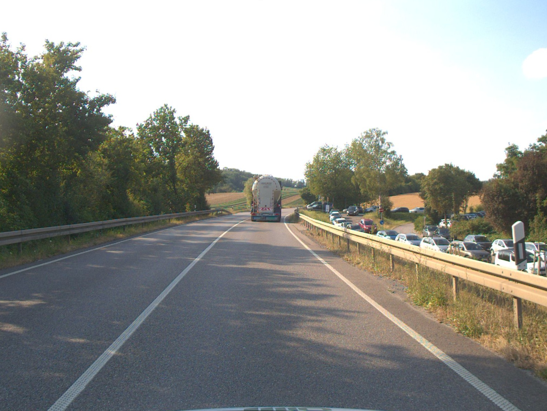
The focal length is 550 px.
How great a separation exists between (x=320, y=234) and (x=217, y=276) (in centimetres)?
1591

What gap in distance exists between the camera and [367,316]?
26.5 ft

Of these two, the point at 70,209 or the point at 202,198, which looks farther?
the point at 202,198

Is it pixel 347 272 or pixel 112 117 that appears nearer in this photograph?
pixel 347 272

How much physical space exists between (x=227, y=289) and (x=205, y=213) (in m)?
47.4

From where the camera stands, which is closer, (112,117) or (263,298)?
(263,298)

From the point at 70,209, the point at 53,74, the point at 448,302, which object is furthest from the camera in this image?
the point at 70,209

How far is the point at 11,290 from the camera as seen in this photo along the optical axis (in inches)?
390

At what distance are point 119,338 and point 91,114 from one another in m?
19.0

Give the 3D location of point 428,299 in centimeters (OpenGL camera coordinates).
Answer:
(247, -143, -889)

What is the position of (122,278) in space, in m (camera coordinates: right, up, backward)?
(-3.20, -1.48, -11.64)

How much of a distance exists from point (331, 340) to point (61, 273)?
809 centimetres

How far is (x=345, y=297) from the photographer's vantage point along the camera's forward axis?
31.8 ft

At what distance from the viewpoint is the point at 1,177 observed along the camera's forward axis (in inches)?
862

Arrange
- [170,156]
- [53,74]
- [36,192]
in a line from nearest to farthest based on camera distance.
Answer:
[36,192] < [53,74] < [170,156]

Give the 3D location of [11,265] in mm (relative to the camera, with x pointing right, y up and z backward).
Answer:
(-6380, -1389, -13273)

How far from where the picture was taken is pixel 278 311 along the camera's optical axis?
844 cm

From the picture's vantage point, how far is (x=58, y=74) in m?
25.0

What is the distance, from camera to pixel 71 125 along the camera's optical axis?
76.6 feet

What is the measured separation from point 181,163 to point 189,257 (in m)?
49.6

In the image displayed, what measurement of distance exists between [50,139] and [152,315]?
1655 cm

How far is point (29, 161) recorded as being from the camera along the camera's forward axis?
75.3ft

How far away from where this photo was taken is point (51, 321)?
733cm
